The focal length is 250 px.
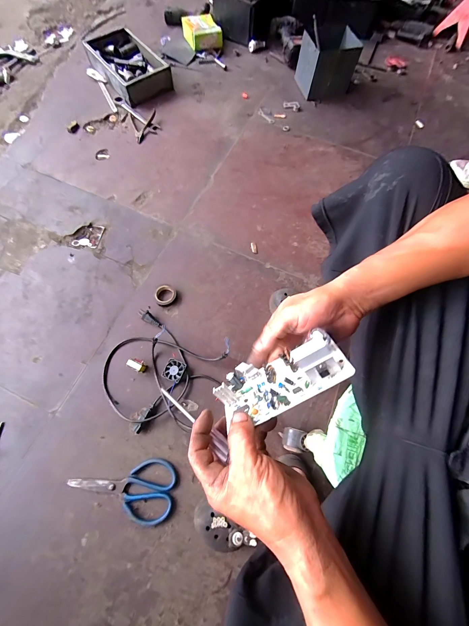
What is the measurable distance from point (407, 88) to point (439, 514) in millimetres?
1521

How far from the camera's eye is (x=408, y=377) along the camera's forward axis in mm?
287

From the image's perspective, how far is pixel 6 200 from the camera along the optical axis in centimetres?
80.8

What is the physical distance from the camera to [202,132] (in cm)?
95.4

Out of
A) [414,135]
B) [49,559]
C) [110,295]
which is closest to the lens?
[49,559]

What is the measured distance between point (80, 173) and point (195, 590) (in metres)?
1.154

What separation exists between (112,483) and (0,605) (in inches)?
10.22

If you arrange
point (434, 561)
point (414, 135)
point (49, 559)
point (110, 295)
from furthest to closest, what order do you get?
point (414, 135) → point (110, 295) → point (49, 559) → point (434, 561)

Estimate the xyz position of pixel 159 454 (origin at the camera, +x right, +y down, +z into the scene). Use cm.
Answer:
(-16.9, 32.1, 57.6)

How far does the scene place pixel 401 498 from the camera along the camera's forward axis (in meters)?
0.251

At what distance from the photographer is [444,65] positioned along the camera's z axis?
1.115 meters

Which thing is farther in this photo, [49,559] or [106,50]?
[106,50]

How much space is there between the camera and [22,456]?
21.73 inches

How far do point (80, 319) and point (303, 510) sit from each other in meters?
0.681

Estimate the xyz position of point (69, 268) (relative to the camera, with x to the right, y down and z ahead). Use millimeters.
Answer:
(-473, -126, 729)

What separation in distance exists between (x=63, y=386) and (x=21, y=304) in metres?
0.265

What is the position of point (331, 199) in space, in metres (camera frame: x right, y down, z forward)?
(0.143, -0.168, 0.376)

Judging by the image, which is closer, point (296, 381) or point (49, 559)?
point (296, 381)

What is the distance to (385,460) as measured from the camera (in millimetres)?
260

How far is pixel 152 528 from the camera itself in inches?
20.57

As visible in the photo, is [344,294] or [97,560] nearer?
[344,294]

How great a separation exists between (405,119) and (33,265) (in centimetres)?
143.3

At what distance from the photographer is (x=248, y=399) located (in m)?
0.287
